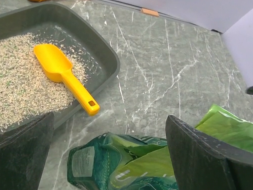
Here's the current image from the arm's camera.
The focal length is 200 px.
- the bag near (128, 166) depth (from camera): 21.5 cm
- the point at (155, 162) distance from lens: 20.9 cm
- est. distance the point at (129, 144) to the bag near (128, 166): 4.1 cm
